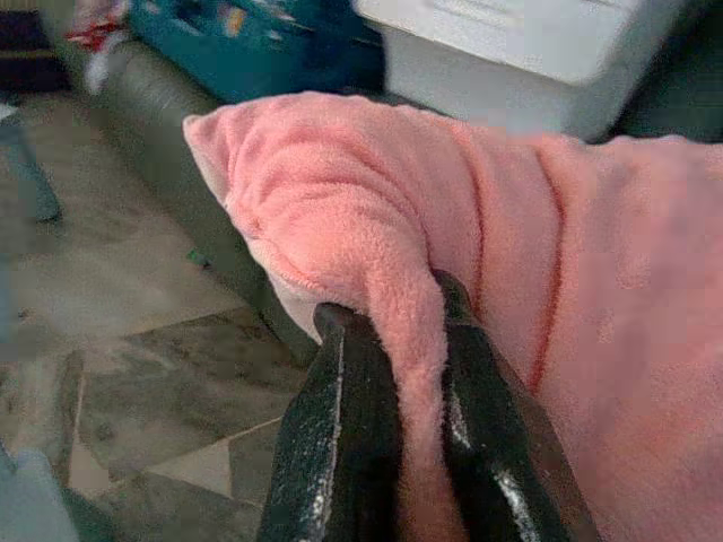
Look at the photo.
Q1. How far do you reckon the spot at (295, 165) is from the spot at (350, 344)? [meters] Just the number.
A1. 0.055

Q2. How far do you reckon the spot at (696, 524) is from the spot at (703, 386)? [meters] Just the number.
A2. 0.025

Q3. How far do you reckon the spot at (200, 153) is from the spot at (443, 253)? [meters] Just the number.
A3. 0.092

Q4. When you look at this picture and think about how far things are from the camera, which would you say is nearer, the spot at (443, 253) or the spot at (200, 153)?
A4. spot at (443, 253)

